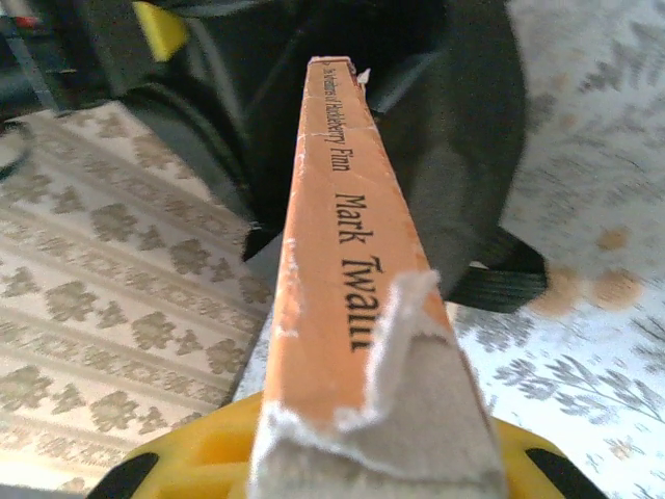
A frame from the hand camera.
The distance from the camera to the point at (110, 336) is 26.1 in.
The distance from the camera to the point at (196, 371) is 28.8 in.
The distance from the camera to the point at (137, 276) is 27.0 in.
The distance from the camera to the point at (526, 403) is 11.0 in.
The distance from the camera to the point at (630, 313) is 9.9 in.
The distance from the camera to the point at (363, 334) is 2.4 in.
